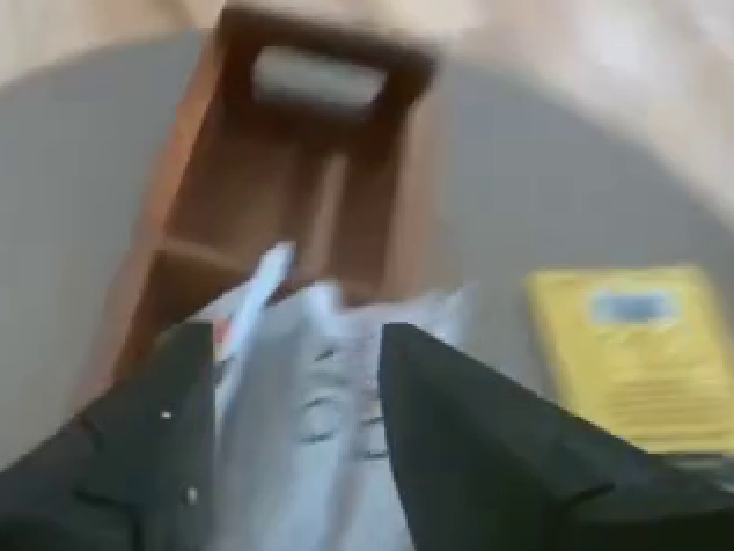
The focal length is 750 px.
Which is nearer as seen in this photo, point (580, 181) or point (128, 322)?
point (128, 322)

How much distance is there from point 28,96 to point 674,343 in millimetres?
247

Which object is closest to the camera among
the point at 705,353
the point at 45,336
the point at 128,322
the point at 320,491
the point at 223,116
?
the point at 320,491

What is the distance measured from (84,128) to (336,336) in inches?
6.04

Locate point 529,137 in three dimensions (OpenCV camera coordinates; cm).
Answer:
(6.4, -5.6, 31.5)

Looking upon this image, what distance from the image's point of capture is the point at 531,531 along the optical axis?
2.80 inches

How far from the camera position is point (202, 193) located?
0.252 m

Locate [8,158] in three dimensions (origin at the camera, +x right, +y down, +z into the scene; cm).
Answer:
(-12.9, -4.2, 25.3)

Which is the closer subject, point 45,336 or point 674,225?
point 45,336

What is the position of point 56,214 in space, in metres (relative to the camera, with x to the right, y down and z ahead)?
(-0.107, -0.021, 0.246)

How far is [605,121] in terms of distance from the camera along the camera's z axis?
331 mm

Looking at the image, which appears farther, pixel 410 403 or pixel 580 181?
pixel 580 181

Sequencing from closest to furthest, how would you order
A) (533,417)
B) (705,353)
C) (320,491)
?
(533,417) → (320,491) → (705,353)

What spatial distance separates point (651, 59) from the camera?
0.359m

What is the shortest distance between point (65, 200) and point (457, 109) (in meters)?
0.160

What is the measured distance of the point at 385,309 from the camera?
18.0cm

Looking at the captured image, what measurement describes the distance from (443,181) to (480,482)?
0.725ft

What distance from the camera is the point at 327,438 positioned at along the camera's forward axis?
156mm

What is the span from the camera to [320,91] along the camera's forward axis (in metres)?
0.246

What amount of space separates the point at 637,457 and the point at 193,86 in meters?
0.187

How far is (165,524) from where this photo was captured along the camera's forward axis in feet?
0.219

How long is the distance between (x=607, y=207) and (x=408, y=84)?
107 millimetres

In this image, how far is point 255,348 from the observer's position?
0.174 metres
